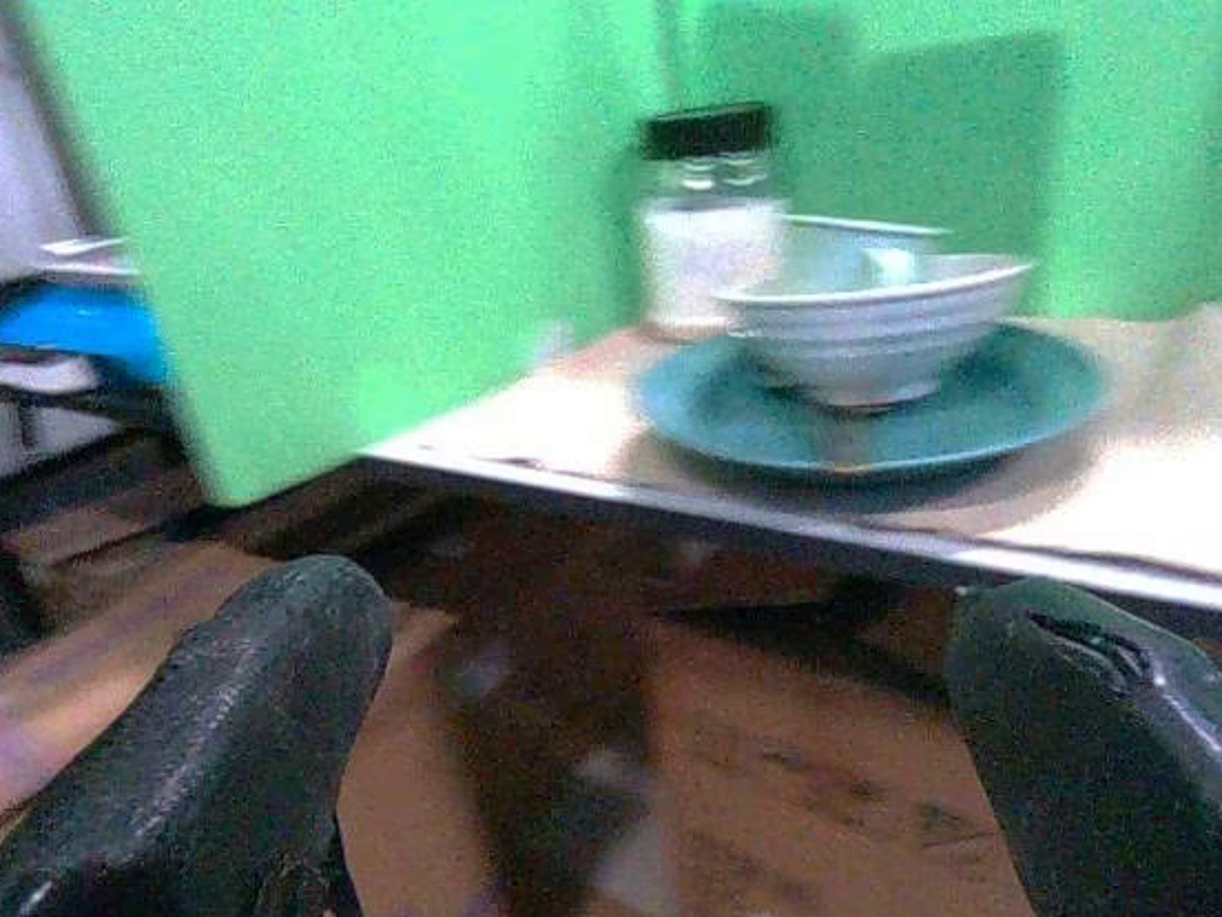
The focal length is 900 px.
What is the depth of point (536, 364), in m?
0.624
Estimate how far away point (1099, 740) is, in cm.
7.4
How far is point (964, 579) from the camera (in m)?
0.352
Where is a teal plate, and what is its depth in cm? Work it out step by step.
Location: (1032, 386)
Edges: (644, 416), (1102, 395)
Apparent size = √((1102 − 644)² + (416 − 395)²) = 458 px
Real size ≈ 21.1 cm
Distance from the camera = focal length × real size / apparent size = 900 × 21.1 / 458 = 41.5 cm
